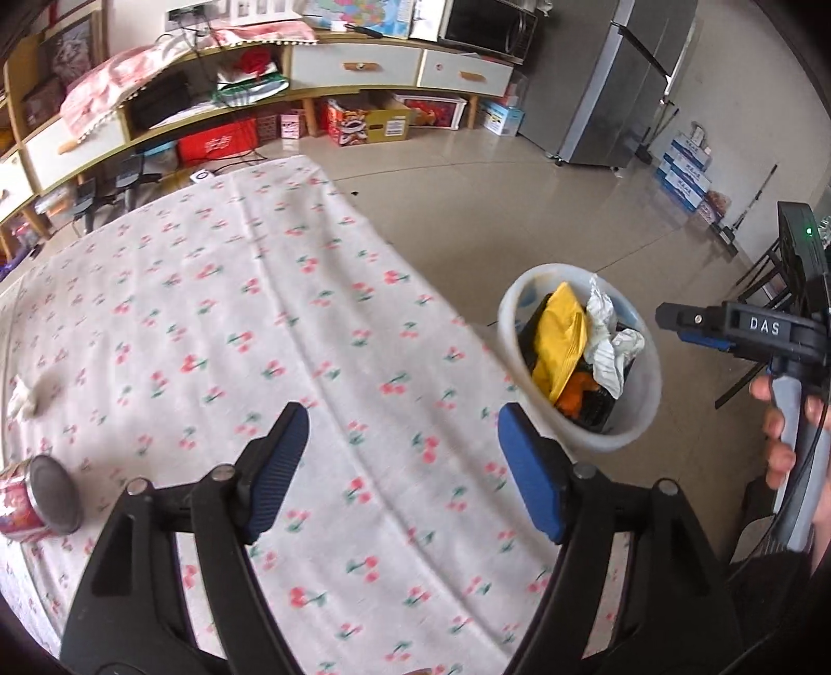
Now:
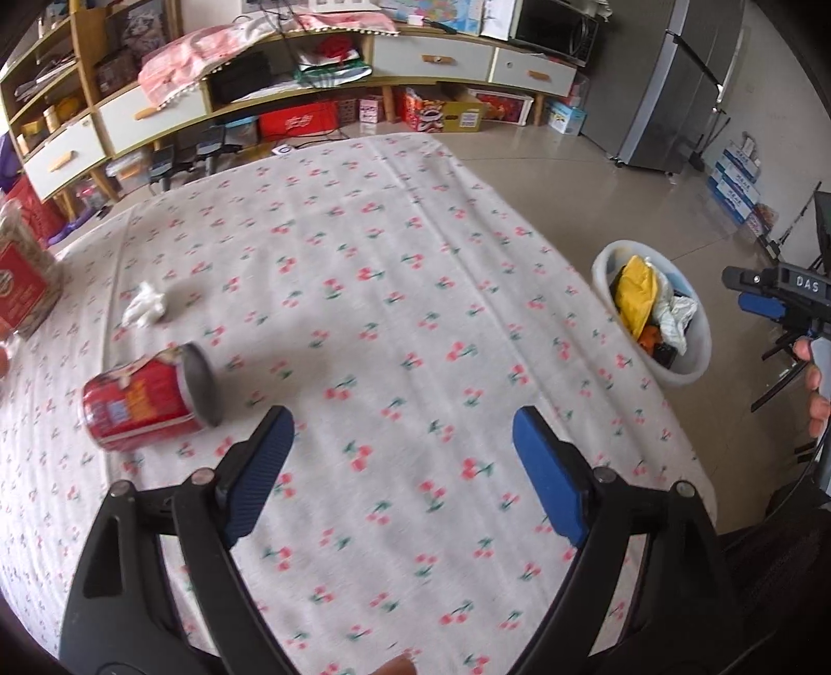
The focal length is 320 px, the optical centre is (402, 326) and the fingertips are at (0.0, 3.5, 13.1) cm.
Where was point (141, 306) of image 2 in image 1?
[18, 400]
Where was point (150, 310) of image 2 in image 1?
[24, 405]
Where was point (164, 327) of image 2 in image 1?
[38, 420]
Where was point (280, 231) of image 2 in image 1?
[122, 310]
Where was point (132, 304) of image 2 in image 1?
[13, 396]
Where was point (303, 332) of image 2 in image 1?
[132, 435]
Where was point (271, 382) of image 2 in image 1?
[111, 489]
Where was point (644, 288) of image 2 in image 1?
[569, 337]
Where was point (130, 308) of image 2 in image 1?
[11, 401]
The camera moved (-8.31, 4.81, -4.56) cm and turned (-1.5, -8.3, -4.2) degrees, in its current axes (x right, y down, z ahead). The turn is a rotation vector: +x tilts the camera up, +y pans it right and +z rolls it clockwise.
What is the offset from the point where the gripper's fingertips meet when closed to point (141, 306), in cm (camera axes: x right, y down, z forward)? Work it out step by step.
Same point in image 1: (18, 400)
Lens distortion: too large to triangulate
Depth: about 18.3 cm
Right of the camera: about -19.8 cm
Down from the camera: about -1.5 cm
Offset = (right, down, depth) - fingertips = (-19.8, -1.5, 18.3) - (0.0, 3.5, 13.1) = (-19.8, -5.0, 5.2) cm
Between the fingers? no
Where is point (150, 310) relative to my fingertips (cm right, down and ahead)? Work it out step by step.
Same point in image 1: (24, 405)
Lens distortion: too large to triangulate
Depth: about 18.5 cm
Right of the camera: about -18.8 cm
Down from the camera: about -1.2 cm
Offset = (right, down, depth) - fingertips = (-18.8, -1.2, 18.5) - (0.0, 3.5, 13.1) = (-18.8, -4.7, 5.4) cm
Between the fingers? no
